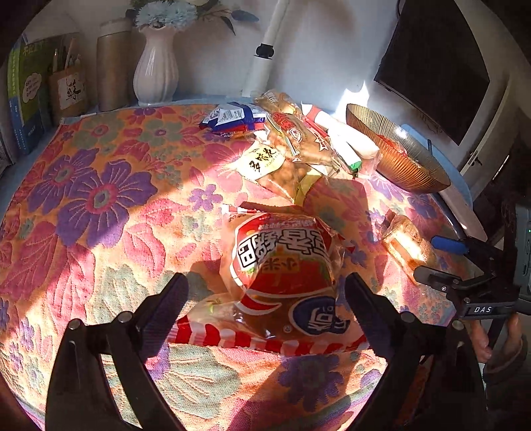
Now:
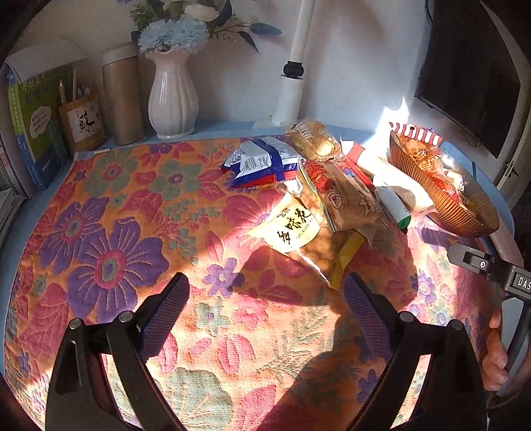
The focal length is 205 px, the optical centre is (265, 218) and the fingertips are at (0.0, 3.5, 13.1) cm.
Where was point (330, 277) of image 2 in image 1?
[294, 197]
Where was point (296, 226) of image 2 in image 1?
[265, 159]
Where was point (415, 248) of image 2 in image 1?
[368, 193]
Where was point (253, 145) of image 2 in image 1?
[228, 105]
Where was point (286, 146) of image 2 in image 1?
[256, 106]
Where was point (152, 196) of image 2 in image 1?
[140, 144]
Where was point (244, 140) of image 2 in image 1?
[219, 104]
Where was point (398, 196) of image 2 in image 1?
[350, 145]
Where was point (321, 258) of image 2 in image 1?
[286, 183]
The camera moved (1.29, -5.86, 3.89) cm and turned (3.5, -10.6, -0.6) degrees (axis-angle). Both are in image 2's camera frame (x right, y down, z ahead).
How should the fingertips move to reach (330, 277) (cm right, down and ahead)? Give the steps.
In image 1: (294, 197)
Lens distortion: small
Without the rotation = (294, 197) rotated by (-3.5, 10.6, 0.6) degrees = (334, 209)
Shift in y = 209 − 277 = -68 px
Pixels from centre = 209 − 218 = -9 px
Depth = (focal length × move down − pixels from centre × move ahead) / shift = (205 × (-5.86) − (-9) × 3.89) / (-68) = (-1201.3 − (-35.01)) / (-68) = -1166.29 / (-68) = 17.2 cm
Right of the camera ≈ 5.8 cm
Down from the camera ≈ 5.2 cm
From the fingertips = (right, down, depth) − fingertips = (5.8, 5.2, 17.2) − (0.0, 3.5, 13.1) = (5.8, 1.7, 4.1) cm
Is that point where the fingertips would close? no
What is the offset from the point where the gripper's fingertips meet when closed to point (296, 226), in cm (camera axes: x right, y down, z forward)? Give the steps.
In image 1: (265, 159)
Lens distortion: small
Without the rotation = (265, 159) rotated by (-3.5, 10.6, 0.6) degrees = (304, 172)
Shift in y = 172 − 226 = -54 px
Pixels from centre = 172 − 218 = -46 px
Depth = (focal length × move down − pixels from centre × move ahead) / shift = (205 × (-5.86) − (-46) × 3.89) / (-54) = (-1201.3 − (-178.94)) / (-54) = -1022.36 / (-54) = 18.9 cm
Right of the camera = (x − centre x) × depth / focal length = (296 − 265) × 18.9 / 205 = 2.9 cm
Down from the camera = (y − centre y) × depth / focal length = (226 − 218) × 18.9 / 205 = 0.7 cm
From the fingertips = (right, down, depth) − fingertips = (2.9, 0.7, 18.9) − (0.0, 3.5, 13.1) = (2.9, -2.8, 5.8) cm
Is that point where the fingertips would close? no
